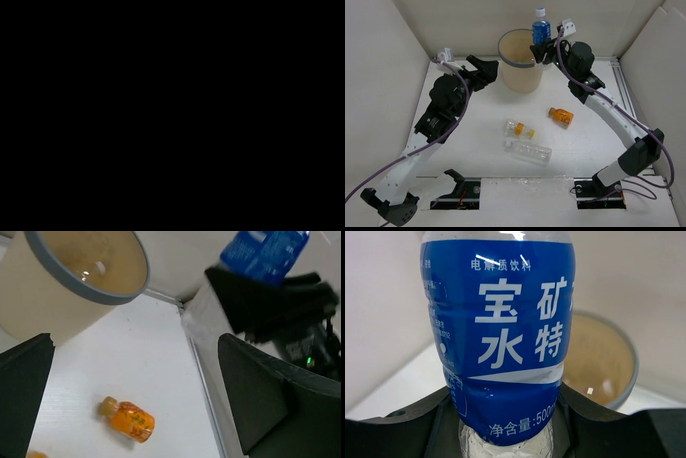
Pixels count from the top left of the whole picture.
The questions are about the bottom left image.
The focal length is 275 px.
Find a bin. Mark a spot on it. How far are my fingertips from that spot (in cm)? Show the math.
Where the fingertips would meet: at (134, 339), depth: about 14.9 cm
Bin: at (38, 305), depth: about 44.1 cm
Forward = object depth - fingertip depth = 44.1 - 14.9 = 29.2 cm
Right of the fingertips: about -16.6 cm
Down from the fingertips: about -2.2 cm
Distance = sqrt(forward^2 + right^2 + down^2) = sqrt(29.2^2 + (-16.6)^2 + (-2.2)^2) = 33.7 cm
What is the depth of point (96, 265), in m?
0.60
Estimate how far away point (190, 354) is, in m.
0.93
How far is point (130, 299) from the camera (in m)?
0.45
